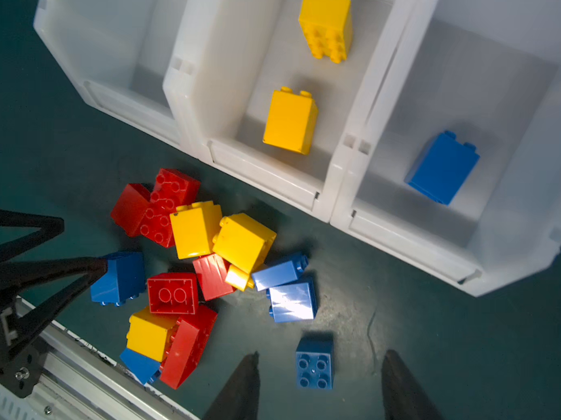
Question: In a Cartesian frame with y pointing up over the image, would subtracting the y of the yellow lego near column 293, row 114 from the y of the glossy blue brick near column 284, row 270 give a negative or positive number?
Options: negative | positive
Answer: negative

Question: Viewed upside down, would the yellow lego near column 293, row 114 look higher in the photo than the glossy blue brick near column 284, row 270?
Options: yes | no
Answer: no

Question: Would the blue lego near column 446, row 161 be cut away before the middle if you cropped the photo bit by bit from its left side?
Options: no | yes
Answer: no

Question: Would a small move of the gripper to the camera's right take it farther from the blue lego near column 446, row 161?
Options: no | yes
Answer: no

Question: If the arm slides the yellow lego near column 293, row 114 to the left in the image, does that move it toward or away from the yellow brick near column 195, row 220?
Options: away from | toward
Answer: toward

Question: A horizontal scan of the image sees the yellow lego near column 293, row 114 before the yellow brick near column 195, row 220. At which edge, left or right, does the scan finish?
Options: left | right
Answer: left

